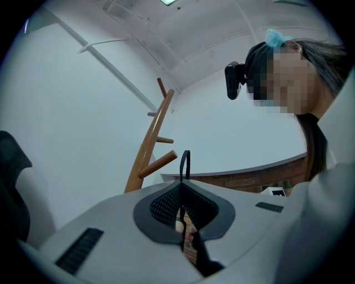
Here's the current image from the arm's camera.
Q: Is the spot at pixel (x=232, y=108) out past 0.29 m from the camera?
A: Yep.
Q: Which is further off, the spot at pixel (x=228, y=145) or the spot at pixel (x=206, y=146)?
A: The spot at pixel (x=206, y=146).
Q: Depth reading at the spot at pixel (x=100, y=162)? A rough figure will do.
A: 0.45 m.
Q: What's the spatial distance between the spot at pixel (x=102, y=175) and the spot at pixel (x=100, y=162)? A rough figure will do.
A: 0.09 m.
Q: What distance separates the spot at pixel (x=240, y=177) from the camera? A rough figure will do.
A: 0.43 m.
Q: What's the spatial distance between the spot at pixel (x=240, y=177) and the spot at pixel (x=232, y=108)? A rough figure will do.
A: 0.53 m.
